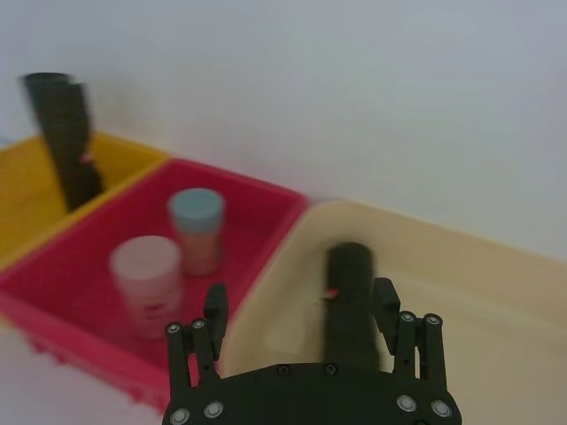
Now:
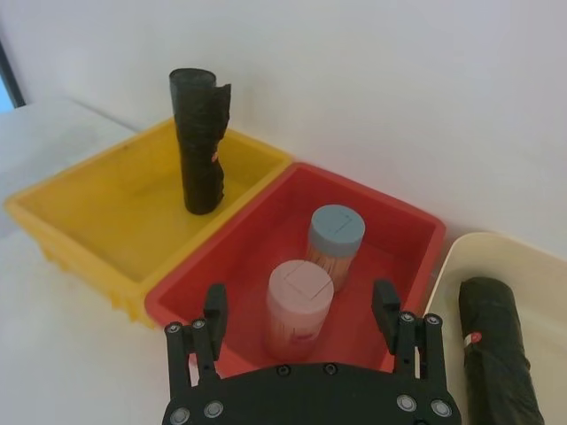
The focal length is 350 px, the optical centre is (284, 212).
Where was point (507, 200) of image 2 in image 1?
[350, 168]
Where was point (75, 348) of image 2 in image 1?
out of view
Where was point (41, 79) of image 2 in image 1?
out of view
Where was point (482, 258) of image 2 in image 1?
[340, 224]
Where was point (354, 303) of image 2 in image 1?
[227, 280]
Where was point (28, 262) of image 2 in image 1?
out of view
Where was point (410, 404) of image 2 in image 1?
on the gripper
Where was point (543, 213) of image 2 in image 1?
[380, 176]
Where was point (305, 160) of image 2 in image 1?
[181, 157]
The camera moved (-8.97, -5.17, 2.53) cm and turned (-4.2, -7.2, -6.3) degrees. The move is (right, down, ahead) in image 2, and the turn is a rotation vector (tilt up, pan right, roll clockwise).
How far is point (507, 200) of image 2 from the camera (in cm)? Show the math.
In image 1: (350, 168)
Lens distortion: small
Without the rotation = (350, 168) rotated by (4.2, 7.2, 6.3) degrees = (404, 150)
Shift in x = 404 - 507 = -103 px
Pixels from centre = 404 - 284 = 120 px
Depth = (focal length * move right - pixels from centre * move ahead) / shift = (350 * (-8.97) - 120 * 2.53) / (-103) = (-3139.5 - 303.6) / (-103) = -3443.1 / (-103) = 33.4 cm
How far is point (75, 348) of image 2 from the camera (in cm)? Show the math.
In image 1: out of view, so can't triangulate
Depth ~ 29.2 cm
